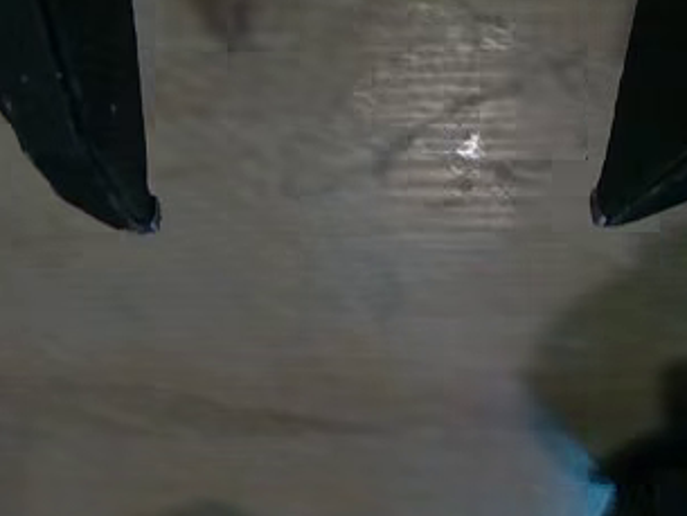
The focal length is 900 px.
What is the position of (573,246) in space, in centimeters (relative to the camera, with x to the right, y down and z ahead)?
(4.7, -0.2, 18.7)

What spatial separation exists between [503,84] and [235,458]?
0.14 meters

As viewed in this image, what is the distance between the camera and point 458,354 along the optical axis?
215 mm

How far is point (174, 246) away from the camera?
189mm

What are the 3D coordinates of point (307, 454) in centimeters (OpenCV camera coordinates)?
(-1.0, 5.6, 25.0)

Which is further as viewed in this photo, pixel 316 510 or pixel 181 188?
pixel 316 510

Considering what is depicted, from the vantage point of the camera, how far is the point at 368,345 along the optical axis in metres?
0.21

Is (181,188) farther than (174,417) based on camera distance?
No

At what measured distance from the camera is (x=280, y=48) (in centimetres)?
15.3

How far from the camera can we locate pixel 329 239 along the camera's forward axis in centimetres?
18.7

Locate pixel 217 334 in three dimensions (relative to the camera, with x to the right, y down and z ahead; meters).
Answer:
(-0.030, 0.019, 0.211)

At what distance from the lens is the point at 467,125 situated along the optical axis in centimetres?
16.5

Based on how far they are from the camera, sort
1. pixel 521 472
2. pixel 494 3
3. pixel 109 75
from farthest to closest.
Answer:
pixel 521 472
pixel 494 3
pixel 109 75

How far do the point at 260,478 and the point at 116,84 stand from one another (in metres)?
0.18

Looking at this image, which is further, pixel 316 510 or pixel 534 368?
pixel 316 510

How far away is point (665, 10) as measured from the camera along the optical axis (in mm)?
95

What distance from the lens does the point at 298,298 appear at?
0.658ft

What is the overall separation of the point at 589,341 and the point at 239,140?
9.7cm

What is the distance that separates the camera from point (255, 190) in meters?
0.18

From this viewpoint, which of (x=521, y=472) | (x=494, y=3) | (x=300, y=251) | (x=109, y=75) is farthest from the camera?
(x=521, y=472)

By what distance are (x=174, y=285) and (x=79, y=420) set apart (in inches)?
2.59

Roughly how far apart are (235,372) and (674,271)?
0.10 m

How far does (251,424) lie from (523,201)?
0.10 metres
